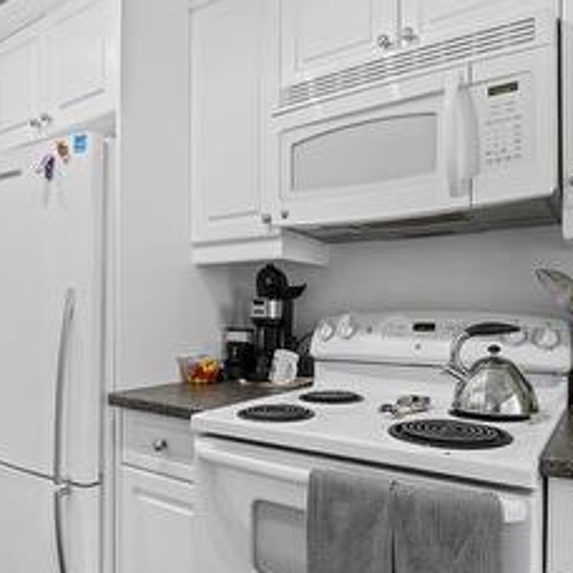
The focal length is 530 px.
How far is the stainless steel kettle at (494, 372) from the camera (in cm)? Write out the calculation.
Edges: (492, 321), (492, 420)
Real size ≈ 23.2 cm
Size in the image = 420 − 321 = 99 px
Depth = focal length × real size / size in the image = 530 × 23.2 / 99 = 124.2 cm
